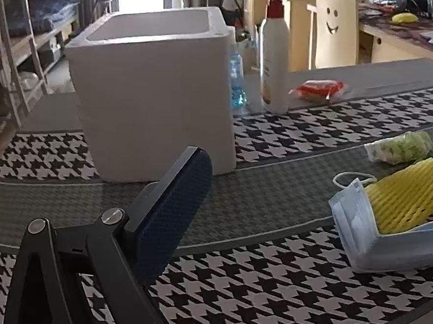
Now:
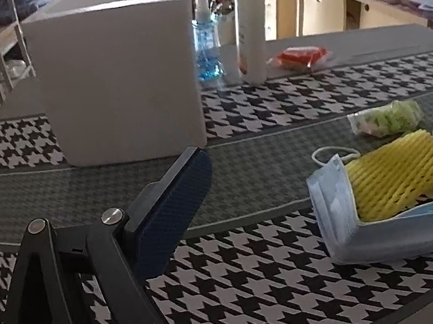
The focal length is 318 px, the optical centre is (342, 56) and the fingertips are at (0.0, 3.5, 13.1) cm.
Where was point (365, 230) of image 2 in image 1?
[384, 241]
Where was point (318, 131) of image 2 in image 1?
[337, 158]
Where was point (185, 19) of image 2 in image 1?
[223, 55]
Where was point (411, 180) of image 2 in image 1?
[421, 202]
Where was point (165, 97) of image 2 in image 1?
[201, 124]
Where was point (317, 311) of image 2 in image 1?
[339, 312]
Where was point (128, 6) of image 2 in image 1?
[169, 40]
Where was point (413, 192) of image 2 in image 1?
[423, 212]
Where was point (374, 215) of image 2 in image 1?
[389, 230]
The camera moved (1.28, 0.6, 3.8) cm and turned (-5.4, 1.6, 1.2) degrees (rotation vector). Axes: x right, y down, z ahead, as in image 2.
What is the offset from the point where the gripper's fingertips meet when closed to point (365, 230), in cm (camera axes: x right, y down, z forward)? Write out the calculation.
In image 1: (384, 241)
Lens distortion: too large to triangulate
Depth ≈ 18.7 cm
Right of the camera ≈ 1.6 cm
Down from the camera ≈ 11.5 cm
Offset = (right, down, depth) - fingertips = (1.6, 11.5, 18.7) - (0.0, 3.5, 13.1) = (1.6, 8.0, 5.6) cm
Would closing now pinch that exact spot? no
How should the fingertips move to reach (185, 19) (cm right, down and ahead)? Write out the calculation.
In image 1: (223, 55)
Lens distortion: too large to triangulate
Depth ≈ 24.4 cm
Right of the camera ≈ -13.2 cm
Down from the camera ≈ -3.1 cm
Offset = (right, down, depth) - fingertips = (-13.2, -3.1, 24.4) - (0.0, 3.5, 13.1) = (-13.2, -6.6, 11.3) cm
Would closing now pinch that exact spot? no
